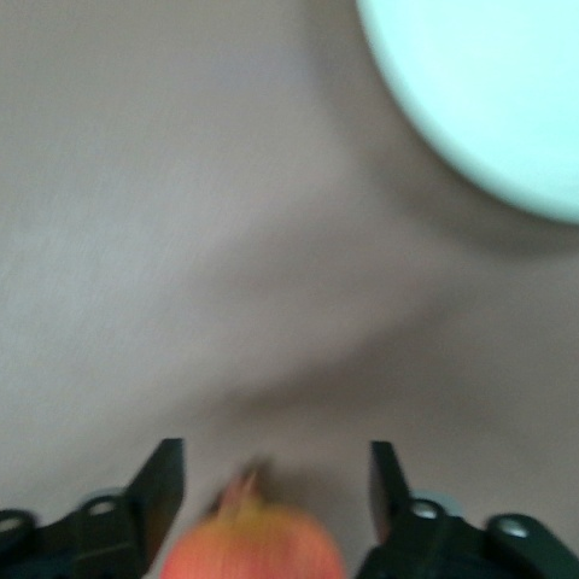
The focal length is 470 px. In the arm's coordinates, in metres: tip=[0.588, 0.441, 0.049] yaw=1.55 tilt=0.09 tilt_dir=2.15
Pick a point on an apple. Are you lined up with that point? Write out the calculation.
Apple: at (251, 545)
Where the gripper would land: (278, 412)
Offset right in the image ≈ -0.010 m
Offset up in the image ≈ -0.022 m
Image right, in the arm's axes = (cos(yaw), sin(yaw)) = (cos(1.55), sin(1.55)) = (0.021, 1.000)
Image up, in the arm's axes = (-sin(yaw), cos(yaw)) = (-1.000, 0.021)
Move = offset right × image right + offset up × image up = -0.010 × (0.021, 1.000) + (-0.022) × (-1.000, 0.021) = (0.022, -0.010) m
Target = tip + move = (0.588, 0.441) + (0.022, -0.010) = (0.610, 0.431) m
Distance to move = √(0.022² + (-0.010)²) = 0.024 m
Lined up (within 0.02 m)? 0.024 ≥ 0.02, so no
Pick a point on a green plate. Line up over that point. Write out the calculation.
Green plate: at (549, 109)
Where the gripper would land: (278, 412)
Offset right in the image ≈ 0.127 m
Offset up in the image ≈ 0.139 m
Image right, in the arm's axes = (cos(yaw), sin(yaw)) = (cos(1.55), sin(1.55)) = (0.021, 1.000)
Image up, in the arm's axes = (-sin(yaw), cos(yaw)) = (-1.000, 0.021)
Move = offset right × image right + offset up × image up = 0.127 × (0.021, 1.000) + 0.139 × (-1.000, 0.021) = (-0.136, 0.130) m
Target = tip + move = (0.588, 0.441) + (-0.136, 0.130) = (0.452, 0.571) m
Distance to move = √((-0.136)² + 0.130²) = 0.188 m
Lined up before the move (within 0.02 m)? 0.188 ≥ 0.02, so no
